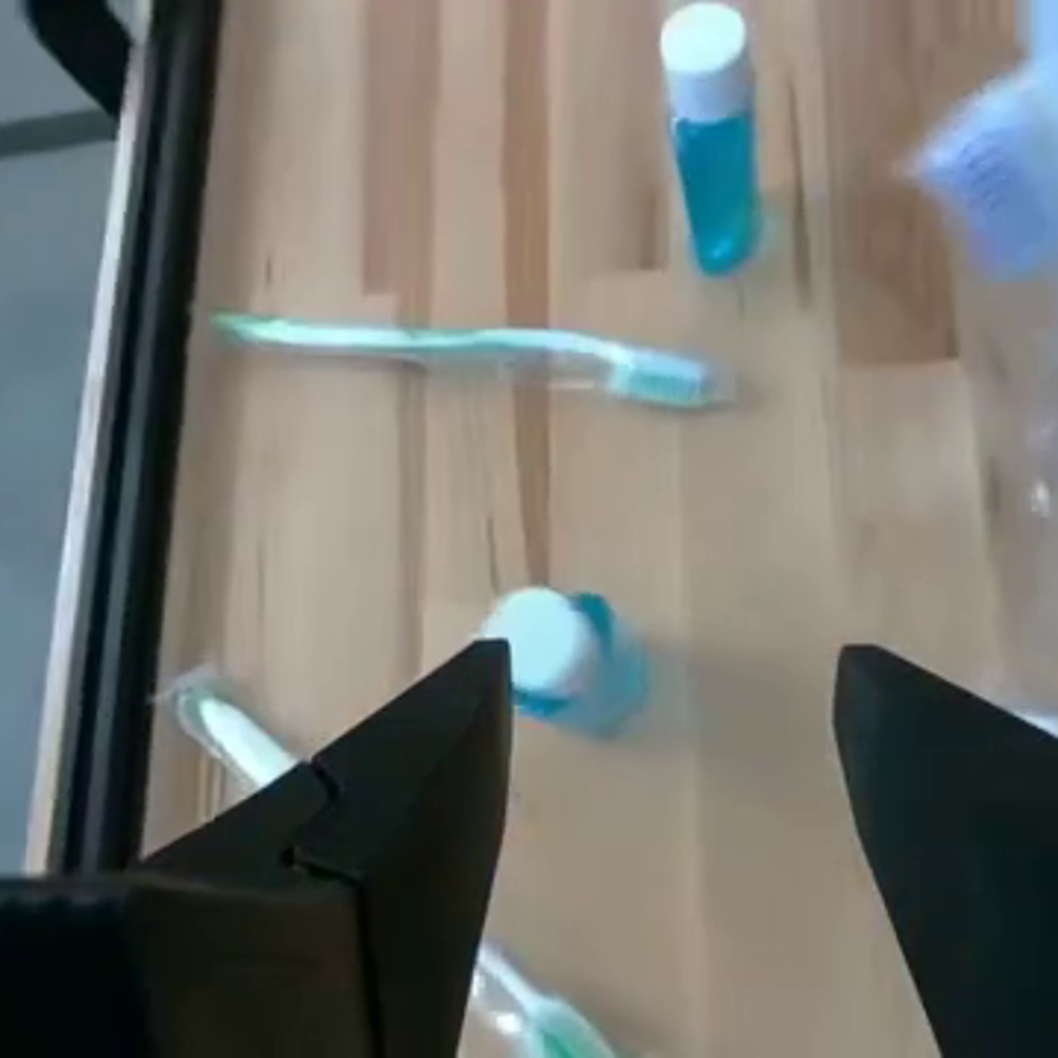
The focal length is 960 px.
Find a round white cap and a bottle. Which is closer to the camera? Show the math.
Round white cap: pixel (542, 627), depth ~ 21.2 cm
Bottle: pixel (718, 133), depth ~ 26.0 cm
Comparison: 21.2 < 26.0
Answer: round white cap
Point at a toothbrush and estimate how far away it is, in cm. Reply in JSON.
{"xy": [645, 377], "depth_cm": 30.7}
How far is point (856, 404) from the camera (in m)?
0.30
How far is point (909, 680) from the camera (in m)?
0.09
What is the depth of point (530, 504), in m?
0.32
